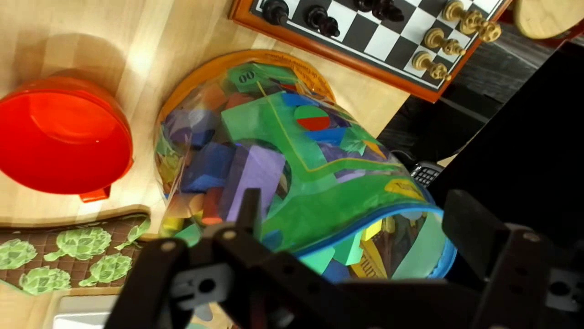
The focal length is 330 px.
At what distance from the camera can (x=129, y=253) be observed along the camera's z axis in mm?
591

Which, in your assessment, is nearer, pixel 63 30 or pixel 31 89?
pixel 31 89

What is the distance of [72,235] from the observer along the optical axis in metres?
0.531

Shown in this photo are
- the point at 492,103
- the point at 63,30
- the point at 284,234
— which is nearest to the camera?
the point at 284,234

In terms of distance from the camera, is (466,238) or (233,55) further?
(233,55)

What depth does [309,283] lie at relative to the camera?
8.5 centimetres

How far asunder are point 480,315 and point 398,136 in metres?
2.037

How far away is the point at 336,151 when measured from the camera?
0.988ft

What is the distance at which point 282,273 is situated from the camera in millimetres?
88

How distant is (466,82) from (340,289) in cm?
227.3

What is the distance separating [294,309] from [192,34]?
40.5 centimetres

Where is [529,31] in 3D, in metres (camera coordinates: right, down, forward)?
(0.718, -0.404, 1.016)

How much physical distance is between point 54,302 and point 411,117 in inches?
71.73

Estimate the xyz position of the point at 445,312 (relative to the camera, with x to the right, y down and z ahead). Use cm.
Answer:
(3.8, 3.7, 8.4)

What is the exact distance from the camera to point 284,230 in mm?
247

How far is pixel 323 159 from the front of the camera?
0.954 ft

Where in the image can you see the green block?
[317,259]

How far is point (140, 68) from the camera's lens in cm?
42.1
